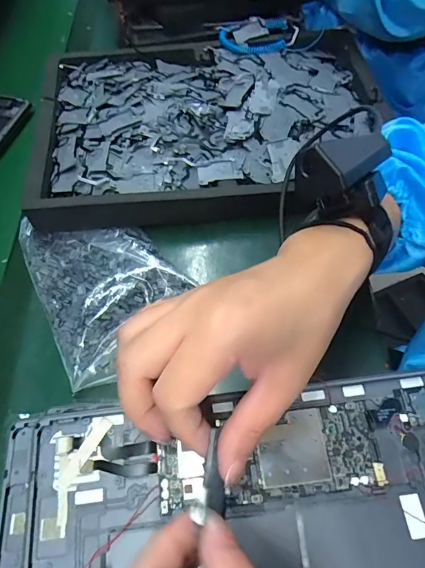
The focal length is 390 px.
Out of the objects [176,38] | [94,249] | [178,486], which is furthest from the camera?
[176,38]

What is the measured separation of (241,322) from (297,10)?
0.601 m

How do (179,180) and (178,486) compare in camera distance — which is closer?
(178,486)

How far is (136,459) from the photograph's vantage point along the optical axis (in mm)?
216

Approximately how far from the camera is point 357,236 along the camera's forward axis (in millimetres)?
228

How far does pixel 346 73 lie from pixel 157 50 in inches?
10.40

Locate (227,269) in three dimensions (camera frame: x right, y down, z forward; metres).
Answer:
(0.016, -0.016, 0.425)

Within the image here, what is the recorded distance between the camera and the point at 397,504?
209 millimetres

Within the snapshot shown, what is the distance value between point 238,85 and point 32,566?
19.78 inches

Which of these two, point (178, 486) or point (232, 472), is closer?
point (232, 472)

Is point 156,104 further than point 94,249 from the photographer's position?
Yes

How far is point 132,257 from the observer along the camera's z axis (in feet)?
1.330

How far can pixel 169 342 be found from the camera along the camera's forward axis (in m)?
0.176

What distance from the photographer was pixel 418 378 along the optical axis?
0.239 m

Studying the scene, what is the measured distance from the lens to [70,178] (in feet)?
1.401

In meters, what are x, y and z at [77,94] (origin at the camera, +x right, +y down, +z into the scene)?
(-0.170, -0.239, 0.487)

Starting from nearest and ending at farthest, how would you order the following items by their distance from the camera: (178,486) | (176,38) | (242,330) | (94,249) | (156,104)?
(242,330) → (178,486) → (94,249) → (156,104) → (176,38)

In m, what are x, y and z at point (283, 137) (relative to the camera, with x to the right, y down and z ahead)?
(0.080, -0.164, 0.431)

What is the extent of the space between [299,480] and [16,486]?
166mm

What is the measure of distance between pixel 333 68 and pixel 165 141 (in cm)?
27.3

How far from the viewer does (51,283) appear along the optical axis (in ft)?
1.302

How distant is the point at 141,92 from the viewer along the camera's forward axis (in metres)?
0.484

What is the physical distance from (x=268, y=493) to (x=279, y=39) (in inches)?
22.39
